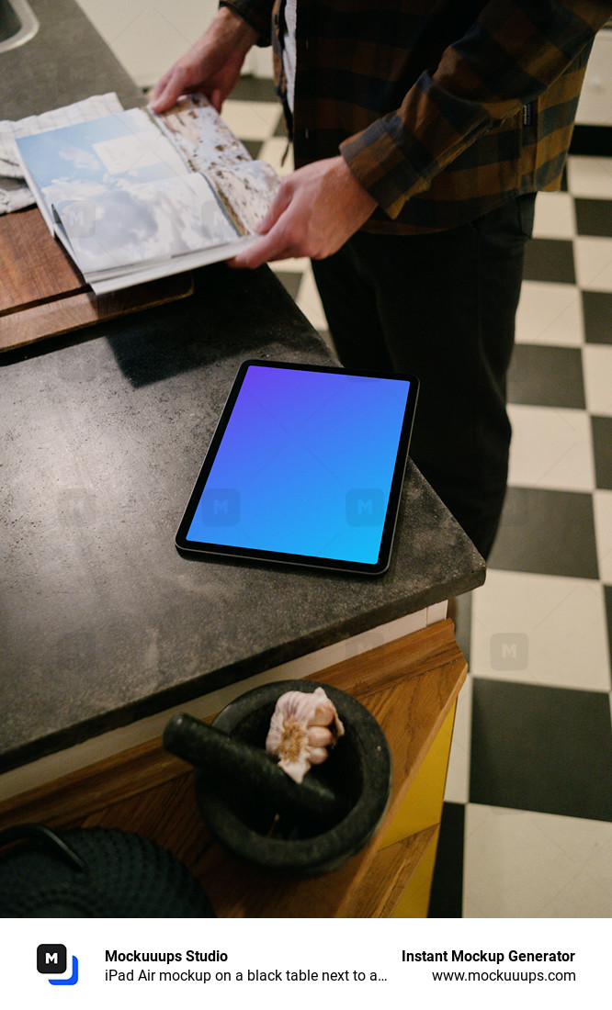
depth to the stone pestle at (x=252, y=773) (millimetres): 849
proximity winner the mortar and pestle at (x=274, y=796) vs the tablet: mortar and pestle
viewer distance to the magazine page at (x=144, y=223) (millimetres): 1237
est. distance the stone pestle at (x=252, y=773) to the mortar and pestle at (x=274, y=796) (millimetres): 30
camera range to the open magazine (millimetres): 1279
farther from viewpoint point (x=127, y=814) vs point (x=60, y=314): point (x=60, y=314)
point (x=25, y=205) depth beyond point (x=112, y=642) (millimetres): 417
